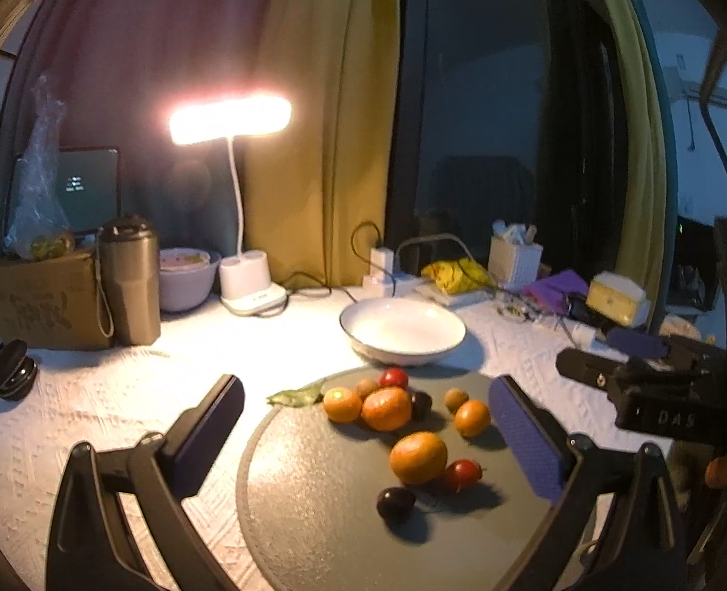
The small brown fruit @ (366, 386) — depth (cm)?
Its depth is about 27.2 cm.

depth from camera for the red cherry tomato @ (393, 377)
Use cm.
Roughly 28.8 cm from the viewpoint.

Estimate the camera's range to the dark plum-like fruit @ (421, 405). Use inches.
The dark plum-like fruit @ (421, 405) sits about 10.1 in away.

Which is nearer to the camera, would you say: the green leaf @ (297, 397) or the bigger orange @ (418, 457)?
the bigger orange

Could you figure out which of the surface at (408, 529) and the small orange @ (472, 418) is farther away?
That's the small orange @ (472, 418).

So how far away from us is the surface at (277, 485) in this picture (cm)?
Somewhere near 18.2 cm.

